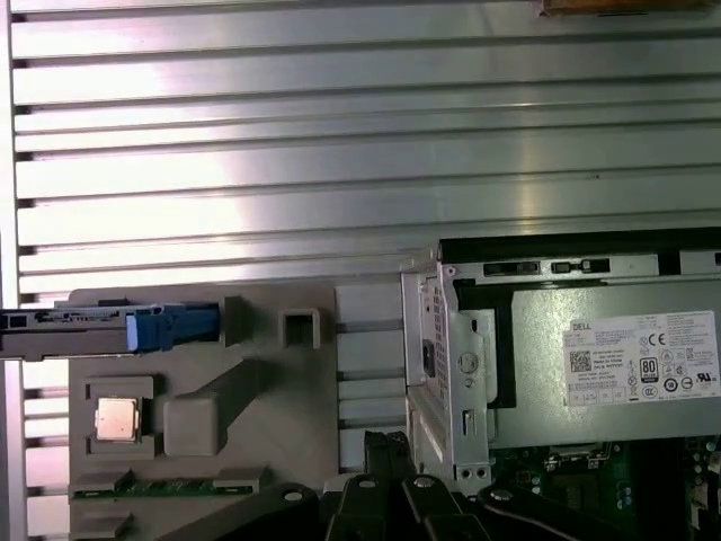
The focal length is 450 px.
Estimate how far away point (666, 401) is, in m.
0.22
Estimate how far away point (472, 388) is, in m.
0.20
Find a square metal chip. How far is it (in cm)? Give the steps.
Location: (116, 414)
Opposite edges: (95, 419), (139, 420)
Size in pixels = √((139 - 95)² + (420 - 419)²) = 44 px
Real size ≈ 3.4 cm
Distance = focal length × real size / size in pixels = 450 × 3.4 / 44 = 34.8 cm
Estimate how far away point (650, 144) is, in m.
0.38
